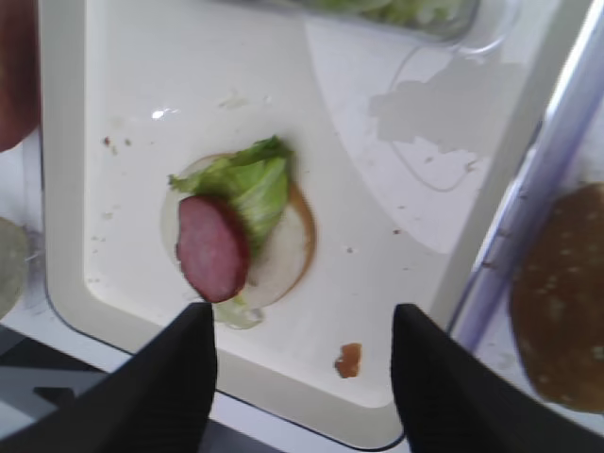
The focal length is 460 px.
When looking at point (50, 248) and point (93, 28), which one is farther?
point (50, 248)

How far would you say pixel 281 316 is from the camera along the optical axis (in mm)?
291

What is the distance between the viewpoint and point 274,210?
0.772ft

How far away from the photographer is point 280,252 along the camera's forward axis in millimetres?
257

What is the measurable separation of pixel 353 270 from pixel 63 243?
19.3 centimetres

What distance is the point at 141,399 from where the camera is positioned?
0.248ft

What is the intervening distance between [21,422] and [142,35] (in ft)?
1.27

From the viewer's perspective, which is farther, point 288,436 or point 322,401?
point 288,436

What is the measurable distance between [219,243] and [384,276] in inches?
3.67

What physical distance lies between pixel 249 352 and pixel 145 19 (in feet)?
0.70

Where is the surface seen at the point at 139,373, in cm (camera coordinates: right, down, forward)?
(-3.0, 2.9, 8.4)

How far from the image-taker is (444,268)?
24.5 cm

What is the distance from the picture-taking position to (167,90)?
258 mm

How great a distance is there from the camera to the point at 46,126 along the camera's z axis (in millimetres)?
264

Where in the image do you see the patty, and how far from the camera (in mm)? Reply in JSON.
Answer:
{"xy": [212, 247], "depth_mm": 239}

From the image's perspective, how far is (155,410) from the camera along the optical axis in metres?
0.08

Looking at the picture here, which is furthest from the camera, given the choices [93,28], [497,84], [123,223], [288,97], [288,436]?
[288,436]

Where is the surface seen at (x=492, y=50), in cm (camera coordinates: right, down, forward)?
(8.1, -7.0, 20.0)
